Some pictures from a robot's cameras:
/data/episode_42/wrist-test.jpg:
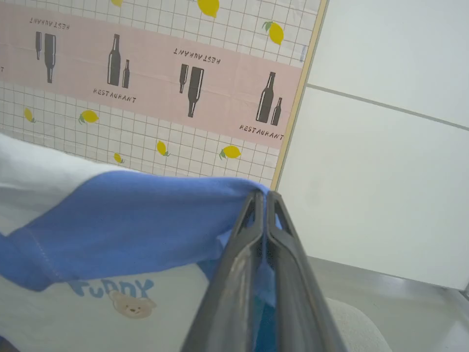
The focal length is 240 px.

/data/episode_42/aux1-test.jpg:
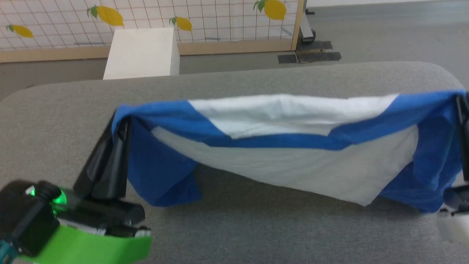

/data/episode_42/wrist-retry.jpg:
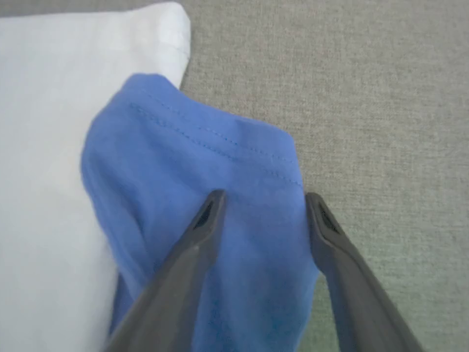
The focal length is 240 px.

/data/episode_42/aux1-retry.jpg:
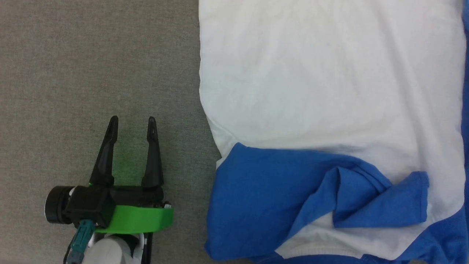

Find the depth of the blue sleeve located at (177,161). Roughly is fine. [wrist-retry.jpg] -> 10 cm
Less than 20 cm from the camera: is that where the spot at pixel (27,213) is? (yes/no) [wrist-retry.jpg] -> Yes
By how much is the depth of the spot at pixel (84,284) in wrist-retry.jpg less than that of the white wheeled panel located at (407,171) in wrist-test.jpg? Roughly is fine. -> 94 cm
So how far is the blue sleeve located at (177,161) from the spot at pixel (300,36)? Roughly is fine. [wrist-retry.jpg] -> 8 cm
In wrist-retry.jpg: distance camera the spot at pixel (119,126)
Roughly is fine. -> 9 cm
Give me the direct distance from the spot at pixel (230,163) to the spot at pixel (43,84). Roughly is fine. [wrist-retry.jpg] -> 9 cm
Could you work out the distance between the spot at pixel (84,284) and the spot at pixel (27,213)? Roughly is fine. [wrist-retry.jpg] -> 4 cm
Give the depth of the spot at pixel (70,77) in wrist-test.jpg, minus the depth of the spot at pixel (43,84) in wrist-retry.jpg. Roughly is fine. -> 87 cm
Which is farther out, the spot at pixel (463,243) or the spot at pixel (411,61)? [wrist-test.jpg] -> The spot at pixel (463,243)
